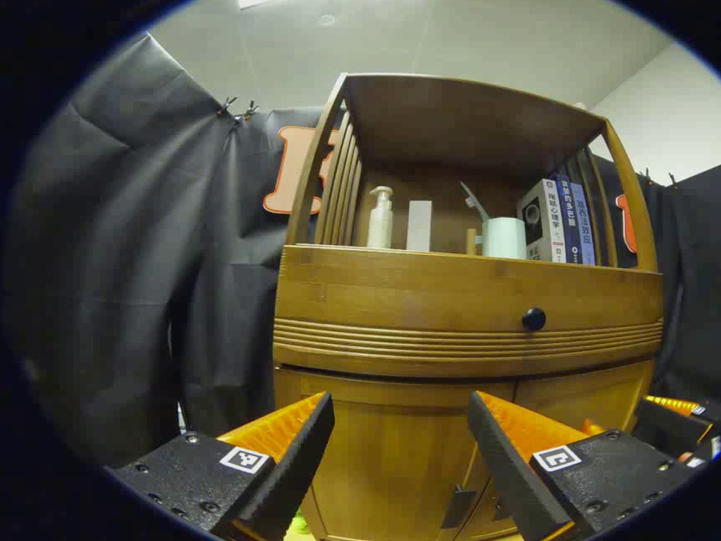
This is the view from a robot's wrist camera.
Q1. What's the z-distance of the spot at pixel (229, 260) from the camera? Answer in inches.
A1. roughly 26.1 inches

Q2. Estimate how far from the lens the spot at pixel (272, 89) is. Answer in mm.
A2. roughly 984 millimeters

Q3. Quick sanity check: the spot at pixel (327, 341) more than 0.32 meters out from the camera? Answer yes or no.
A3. no

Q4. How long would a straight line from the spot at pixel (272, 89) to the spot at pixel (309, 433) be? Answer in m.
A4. roughly 1.468 meters

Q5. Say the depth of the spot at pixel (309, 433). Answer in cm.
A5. roughly 10.1 centimeters

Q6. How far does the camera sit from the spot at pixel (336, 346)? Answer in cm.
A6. roughly 25.7 centimeters

